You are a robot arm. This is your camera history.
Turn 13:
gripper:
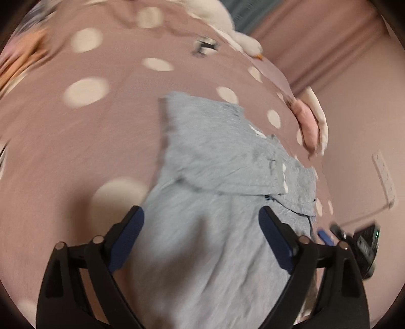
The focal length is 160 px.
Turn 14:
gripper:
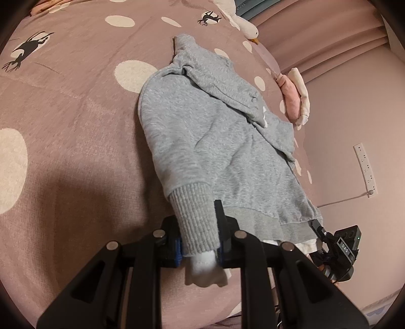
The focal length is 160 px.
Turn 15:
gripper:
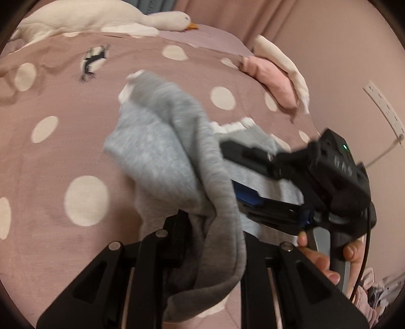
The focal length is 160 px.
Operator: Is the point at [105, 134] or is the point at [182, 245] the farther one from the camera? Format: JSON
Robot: {"estimate": "point at [105, 134]"}
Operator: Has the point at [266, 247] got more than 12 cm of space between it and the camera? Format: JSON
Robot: {"estimate": false}
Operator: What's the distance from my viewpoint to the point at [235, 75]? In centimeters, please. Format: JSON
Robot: {"estimate_cm": 37.6}
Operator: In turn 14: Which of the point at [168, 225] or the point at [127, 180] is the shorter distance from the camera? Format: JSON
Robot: {"estimate": "point at [168, 225]"}
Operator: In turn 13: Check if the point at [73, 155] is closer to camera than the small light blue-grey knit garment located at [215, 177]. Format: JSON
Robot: {"estimate": true}
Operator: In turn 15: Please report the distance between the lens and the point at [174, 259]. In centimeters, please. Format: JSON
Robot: {"estimate_cm": 6.6}
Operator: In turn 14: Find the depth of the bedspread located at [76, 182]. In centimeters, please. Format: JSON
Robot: {"estimate_cm": 9.1}
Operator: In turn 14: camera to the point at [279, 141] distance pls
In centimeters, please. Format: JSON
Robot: {"estimate_cm": 38.8}
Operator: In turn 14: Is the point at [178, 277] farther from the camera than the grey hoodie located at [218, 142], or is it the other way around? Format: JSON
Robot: {"estimate": "grey hoodie located at [218, 142]"}
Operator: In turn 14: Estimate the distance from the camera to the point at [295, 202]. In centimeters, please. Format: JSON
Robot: {"estimate_cm": 26.4}
